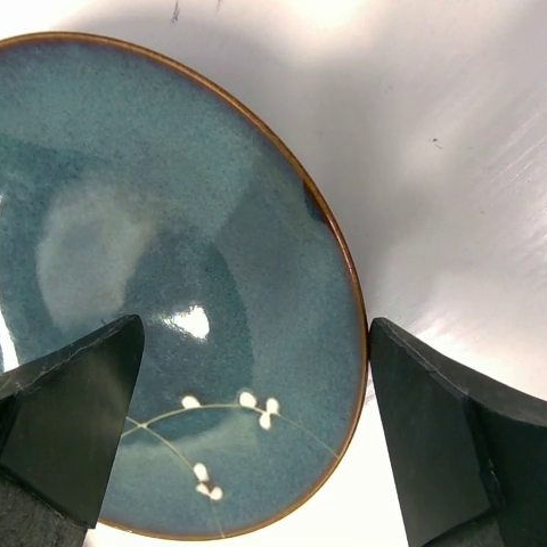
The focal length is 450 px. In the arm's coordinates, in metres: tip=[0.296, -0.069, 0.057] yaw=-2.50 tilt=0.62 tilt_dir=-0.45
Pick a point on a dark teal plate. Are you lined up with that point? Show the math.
Dark teal plate: at (84, 185)
Going straight down, the gripper lands at: (277, 298)
Gap right in the image ≈ -0.082 m
Gap up in the image ≈ 0.040 m
Image right, in the arm's axes = (cos(yaw), sin(yaw)) = (cos(-2.50), sin(-2.50)) = (-0.801, -0.598)
Image up, in the arm's axes = (-sin(yaw), cos(yaw)) = (0.598, -0.801)
Move = gap right * image right + gap up * image up = -0.082 * (-0.801, -0.598) + 0.040 * (0.598, -0.801) = (0.090, 0.017) m
Target = tip + move = (0.296, -0.069) + (0.090, 0.017) = (0.386, -0.052) m
Distance to move = sqrt(0.090^2 + 0.017^2) = 0.092 m
Lined up (within 0.02 m)? 0.092 >= 0.02, so no
